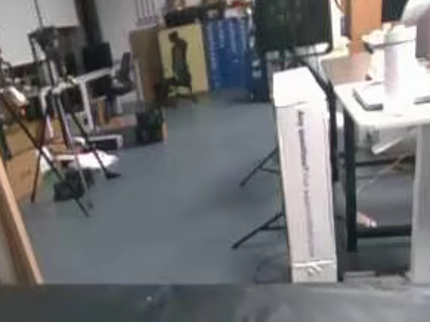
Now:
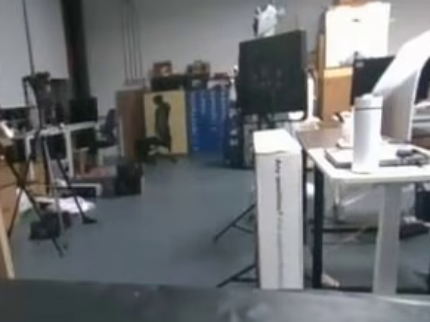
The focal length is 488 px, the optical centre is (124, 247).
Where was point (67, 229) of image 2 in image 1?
[90, 187]
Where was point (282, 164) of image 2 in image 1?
[305, 115]
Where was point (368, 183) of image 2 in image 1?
[402, 127]
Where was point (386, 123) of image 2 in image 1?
[422, 42]
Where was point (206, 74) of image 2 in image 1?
[222, 3]
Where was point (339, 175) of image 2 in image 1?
[369, 120]
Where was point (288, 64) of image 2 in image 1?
out of view
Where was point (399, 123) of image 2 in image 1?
out of view
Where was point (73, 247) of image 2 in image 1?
[97, 206]
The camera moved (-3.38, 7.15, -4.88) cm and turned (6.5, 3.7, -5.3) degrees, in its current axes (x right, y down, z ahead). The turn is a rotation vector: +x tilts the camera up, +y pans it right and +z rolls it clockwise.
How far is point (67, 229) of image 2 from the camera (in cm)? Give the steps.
Match in image 1: (90, 187)
Lens distortion: small
Without the rotation = (90, 187) rotated by (-6.5, -3.7, 5.3) degrees = (62, 238)
Shift in y = 238 - 229 = 9 px, too small to triangulate
Estimated depth ≈ 429.0 cm
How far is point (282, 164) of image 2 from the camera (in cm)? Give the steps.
Match in image 1: (305, 115)
Lens distortion: small
Without the rotation = (305, 115) rotated by (-6.5, -3.7, 5.3) degrees = (275, 190)
Shift in y = 190 - 164 = 26 px
Pixels from centre = 190 - 247 = -57 px
Depth = (focal length * move down - pixels from centre * move ahead) / shift = (488 * 7.15 - (-57) * (-4.88)) / 26 = (3489.2 - 278.16) / 26 = 3211.04 / 26 = 123.5 cm
